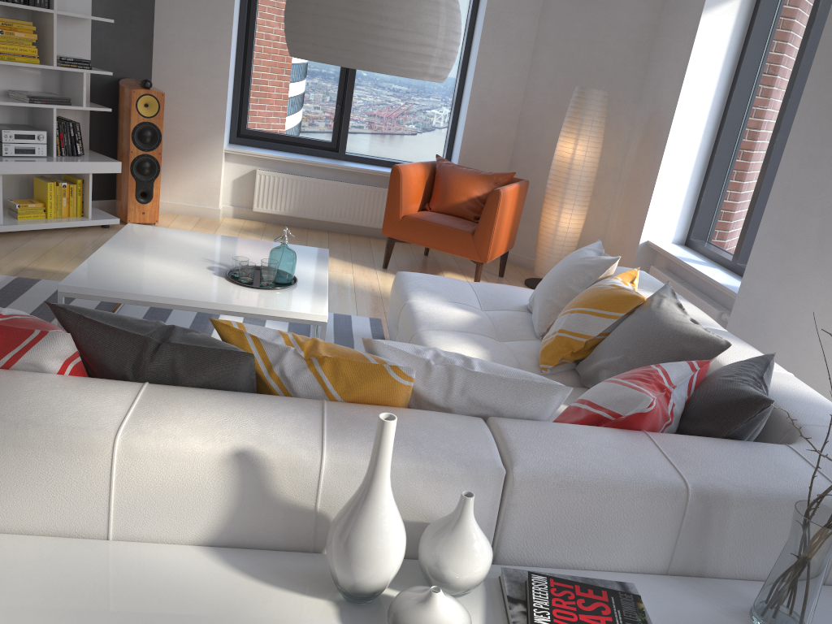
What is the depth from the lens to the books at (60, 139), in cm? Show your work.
Opposite edges: (60, 119), (60, 156)
True size across the view ≈ 25.5 cm
Size in pixels = 156 - 119 = 37 px
Focal length ≈ 720 px
Distance from the camera = focal length * true size / size in pixels = 720 * 25.5 / 37 = 496.2 cm
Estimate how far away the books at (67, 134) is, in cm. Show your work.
Opposite edges: (65, 118), (69, 156)
True size across the view ≈ 27.2 cm
Size in pixels = sqrt((69 - 65)^2 + (156 - 118)^2) = 38 px
Distance from the camera = focal length * true size / size in pixels = 720 * 27.2 / 38 = 515.4 cm
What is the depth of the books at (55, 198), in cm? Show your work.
Opposite edges: (57, 179), (55, 217)
True size across the view ≈ 27.6 cm
Size in pixels = sqrt((57 - 55)^2 + (217 - 179)^2) = 38 px
Distance from the camera = focal length * true size / size in pixels = 720 * 27.6 / 38 = 522.9 cm
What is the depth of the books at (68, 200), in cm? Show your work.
Opposite edges: (68, 183), (68, 213)
True size across the view ≈ 21.8 cm
Size in pixels = 213 - 183 = 30 px
Distance from the camera = focal length * true size / size in pixels = 720 * 21.8 / 30 = 523.2 cm
